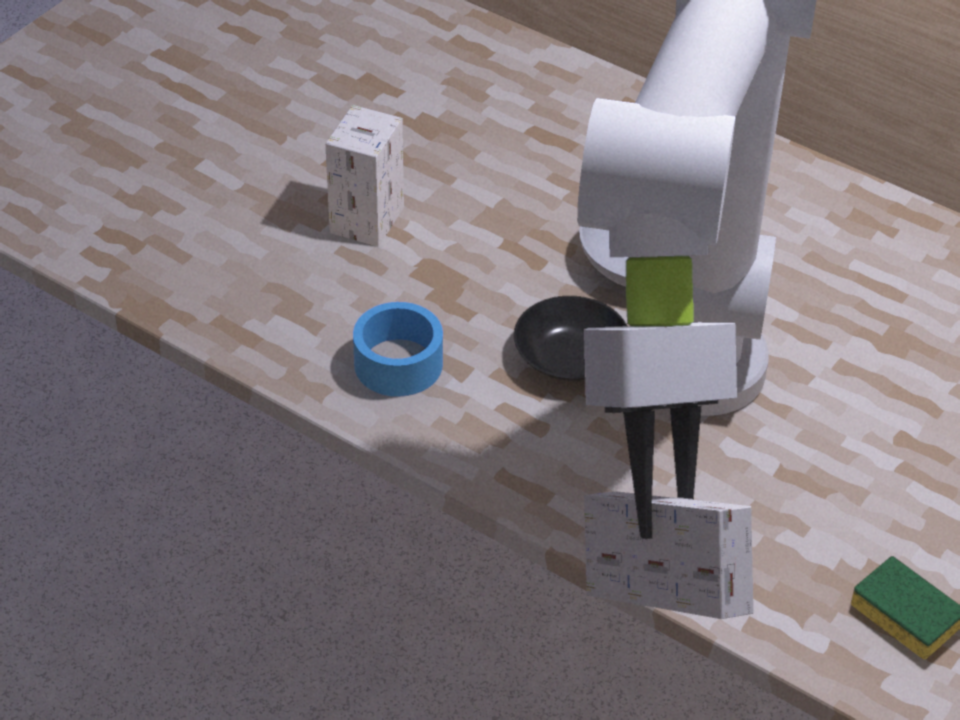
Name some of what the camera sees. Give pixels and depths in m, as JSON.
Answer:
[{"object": "bowl", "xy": [561, 334], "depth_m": 2.229}]

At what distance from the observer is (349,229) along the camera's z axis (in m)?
2.327

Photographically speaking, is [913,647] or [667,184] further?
[913,647]

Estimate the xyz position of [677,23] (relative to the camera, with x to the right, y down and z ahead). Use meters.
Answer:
(0.166, -0.282, 1.703)

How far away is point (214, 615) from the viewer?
2.983 metres

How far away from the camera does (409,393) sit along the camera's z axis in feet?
7.103

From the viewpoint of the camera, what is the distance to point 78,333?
3385mm

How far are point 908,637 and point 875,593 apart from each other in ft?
0.173

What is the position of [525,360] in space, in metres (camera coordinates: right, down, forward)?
(0.048, 0.001, 2.162)

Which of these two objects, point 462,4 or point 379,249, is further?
point 462,4

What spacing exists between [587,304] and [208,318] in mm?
418

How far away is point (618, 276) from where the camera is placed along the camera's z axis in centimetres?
224.1

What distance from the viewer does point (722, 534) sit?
1.628 meters

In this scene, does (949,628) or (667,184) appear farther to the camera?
(949,628)

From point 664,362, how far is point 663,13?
121.2 cm

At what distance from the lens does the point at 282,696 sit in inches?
113.58

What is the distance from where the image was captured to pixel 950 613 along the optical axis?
6.366 feet

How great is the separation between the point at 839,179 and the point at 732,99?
77.5 centimetres
